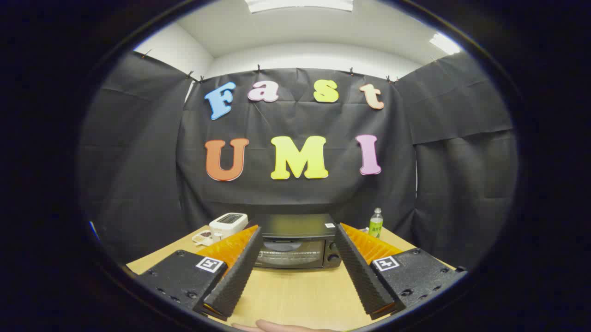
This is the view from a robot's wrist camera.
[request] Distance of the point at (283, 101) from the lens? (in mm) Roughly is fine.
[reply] About 1005 millimetres.
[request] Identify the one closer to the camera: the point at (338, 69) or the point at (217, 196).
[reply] The point at (217, 196).
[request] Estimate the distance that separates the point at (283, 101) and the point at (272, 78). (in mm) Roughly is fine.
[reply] About 353 millimetres.
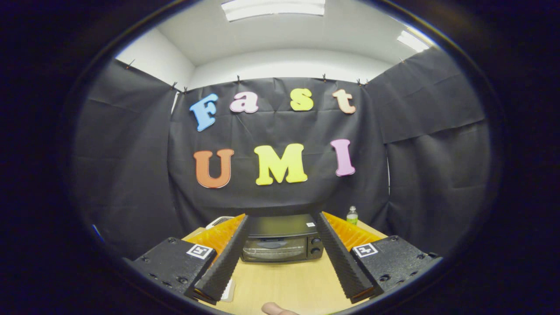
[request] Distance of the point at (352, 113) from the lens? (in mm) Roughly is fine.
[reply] About 1126 millimetres.
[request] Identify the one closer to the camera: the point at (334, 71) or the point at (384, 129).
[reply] The point at (384, 129).
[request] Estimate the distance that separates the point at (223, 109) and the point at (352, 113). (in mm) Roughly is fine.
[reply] About 1140 millimetres.
